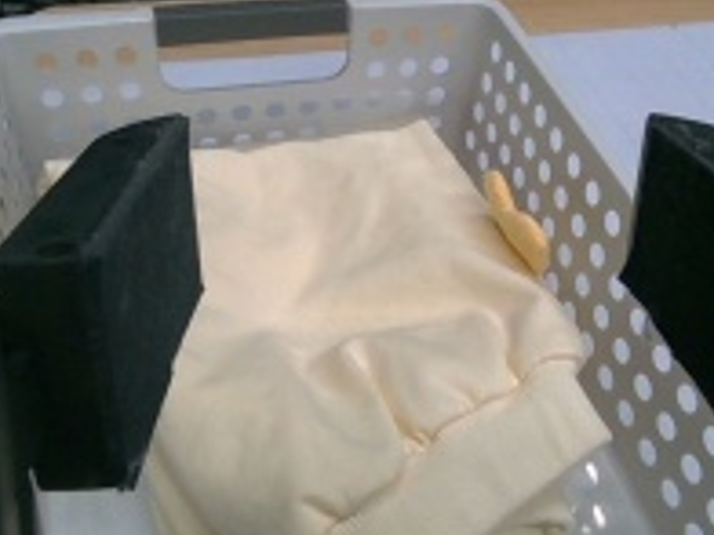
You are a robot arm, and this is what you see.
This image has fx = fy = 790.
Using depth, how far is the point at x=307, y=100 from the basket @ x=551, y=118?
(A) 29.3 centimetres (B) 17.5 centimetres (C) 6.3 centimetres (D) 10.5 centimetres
D
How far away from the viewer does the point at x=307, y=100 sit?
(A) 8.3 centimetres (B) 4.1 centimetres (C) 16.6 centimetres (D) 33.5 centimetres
D
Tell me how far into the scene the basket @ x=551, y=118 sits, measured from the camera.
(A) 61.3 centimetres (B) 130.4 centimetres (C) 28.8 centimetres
C
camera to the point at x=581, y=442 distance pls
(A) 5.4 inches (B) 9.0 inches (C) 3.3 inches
B
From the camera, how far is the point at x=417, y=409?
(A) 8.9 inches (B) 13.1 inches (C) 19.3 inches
A
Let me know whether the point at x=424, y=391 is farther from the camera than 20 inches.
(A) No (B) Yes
A
